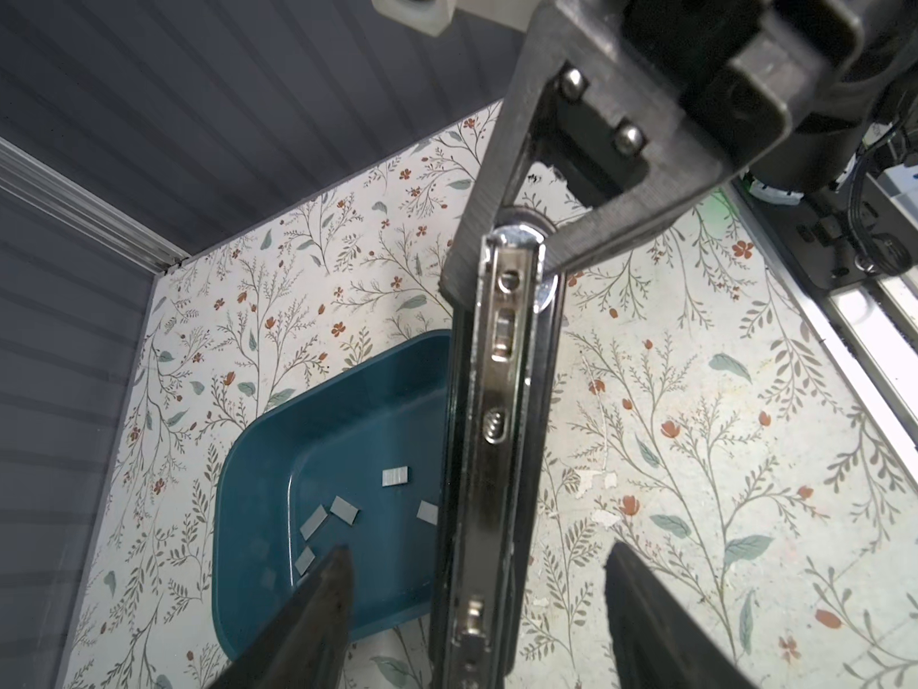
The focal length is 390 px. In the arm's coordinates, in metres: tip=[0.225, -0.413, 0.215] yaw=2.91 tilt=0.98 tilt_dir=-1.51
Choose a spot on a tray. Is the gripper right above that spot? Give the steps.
Tray: pixel (363, 424)
Spot straight below the gripper: (504, 564)
Offset right in the picture ≈ -0.188 m
Offset up in the picture ≈ 0.100 m
Picture right, in the arm's axes = (cos(yaw), sin(yaw)) = (cos(2.91), sin(2.91)) = (-0.973, 0.230)
Picture up, in the arm's axes = (-sin(yaw), cos(yaw)) = (-0.230, -0.973)
Move = offset right · picture right + offset up · picture up = -0.188 · (-0.973, 0.230) + 0.100 · (-0.230, -0.973) = (0.160, -0.141) m
Target = tip + move = (0.225, -0.413) + (0.160, -0.141) = (0.385, -0.554) m
Distance to move = √(0.160² + (-0.141)²) = 0.213 m
Lined up (within 0.02 m)? 0.213 ≥ 0.02, so no
